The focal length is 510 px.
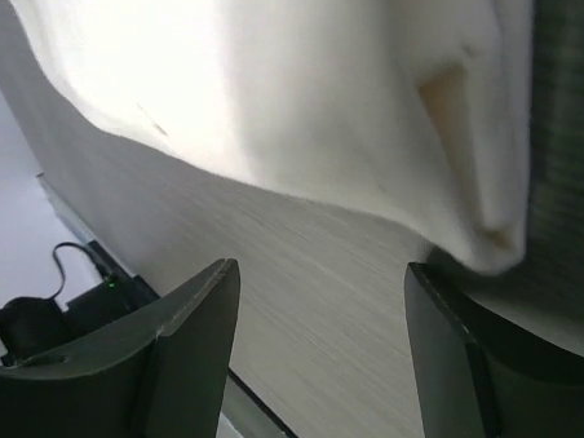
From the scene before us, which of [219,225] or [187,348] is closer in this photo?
[187,348]

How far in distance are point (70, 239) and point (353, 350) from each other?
0.75m

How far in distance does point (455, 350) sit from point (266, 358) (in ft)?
0.81

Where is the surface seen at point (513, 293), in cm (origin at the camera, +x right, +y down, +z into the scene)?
(5.6, 1.9, 12.3)

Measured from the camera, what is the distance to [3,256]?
0.82 m

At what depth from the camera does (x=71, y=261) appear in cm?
87.5

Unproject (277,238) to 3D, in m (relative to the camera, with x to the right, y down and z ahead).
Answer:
(-0.006, 0.008, 0.220)

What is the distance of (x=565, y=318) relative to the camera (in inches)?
4.47

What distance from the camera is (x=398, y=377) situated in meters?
0.20

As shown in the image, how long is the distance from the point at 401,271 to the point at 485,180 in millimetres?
63

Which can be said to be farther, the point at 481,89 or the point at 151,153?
the point at 151,153

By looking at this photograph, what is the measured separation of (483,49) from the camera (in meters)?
0.09

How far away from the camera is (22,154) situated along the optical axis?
76.3 cm

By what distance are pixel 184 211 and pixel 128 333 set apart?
8.65 inches

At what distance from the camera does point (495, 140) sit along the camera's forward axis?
9.5 centimetres

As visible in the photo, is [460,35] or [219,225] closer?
[460,35]

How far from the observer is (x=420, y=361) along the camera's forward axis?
124 mm
